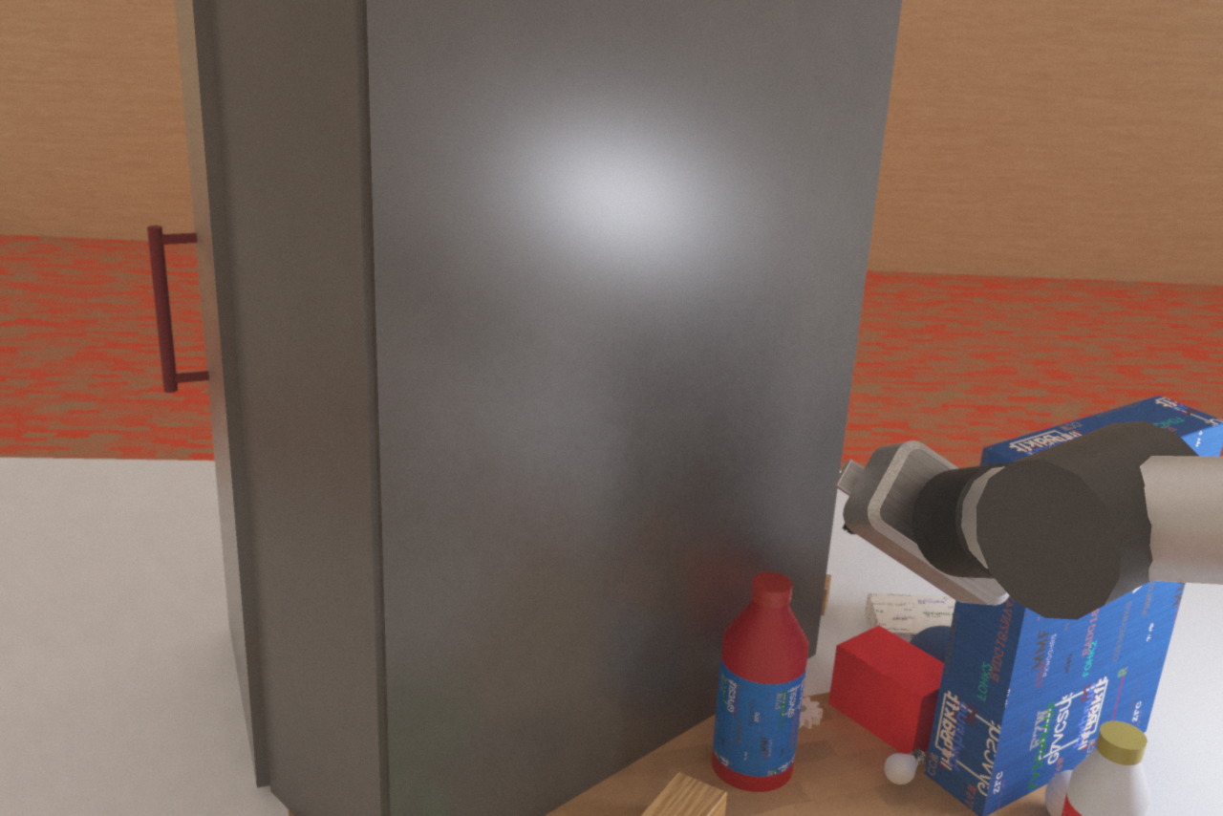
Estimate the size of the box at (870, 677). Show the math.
True span ≈ 9.4 cm
Edges: (835, 656), (933, 715)
Span in pixels = √((933 − 835)² + (715 − 656)²) = 114 px
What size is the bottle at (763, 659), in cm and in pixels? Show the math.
True span ≈ 17.6 cm
Edges: (749, 790), (773, 572)
Span in pixels = √((773 − 749)² + (790 − 572)²) = 219 px
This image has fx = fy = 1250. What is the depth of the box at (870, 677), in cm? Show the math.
Distance from the camera = focal length × true span / span in pixels = 1250 × 9.4 / 114 = 103.1 cm
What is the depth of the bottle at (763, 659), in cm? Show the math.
Distance from the camera = focal length × true span / span in pixels = 1250 × 17.6 / 219 = 100.5 cm
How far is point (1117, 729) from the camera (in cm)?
83.6
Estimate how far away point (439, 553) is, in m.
0.77
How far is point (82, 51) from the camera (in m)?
4.19
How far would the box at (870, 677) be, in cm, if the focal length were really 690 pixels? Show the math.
Distance from the camera = focal length × true span / span in pixels = 690 × 9.4 / 114 = 56.9 cm
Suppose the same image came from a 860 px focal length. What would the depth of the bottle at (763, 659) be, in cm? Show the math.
Distance from the camera = focal length × true span / span in pixels = 860 × 17.6 / 219 = 69.1 cm
